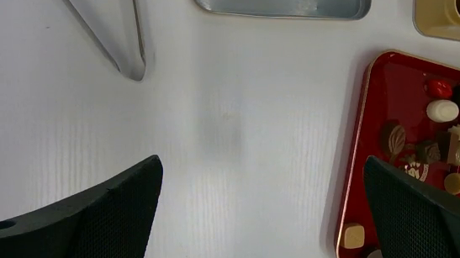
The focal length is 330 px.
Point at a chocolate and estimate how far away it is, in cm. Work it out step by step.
Position in the image: (447, 140)
Opposite edges: (444, 162), (448, 132)
Size in the image = sqrt((448 - 444)**2 + (162 - 132)**2) = 30 px
Actual size ~ 3.4 cm
Distance = focal length * actual size / size in the image = 330 * 3.4 / 30 = 37.4 cm
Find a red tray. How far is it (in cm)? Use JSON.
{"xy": [393, 91], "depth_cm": 36.7}
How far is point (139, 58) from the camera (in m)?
0.291
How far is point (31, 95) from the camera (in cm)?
26.8
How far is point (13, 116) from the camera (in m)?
0.265
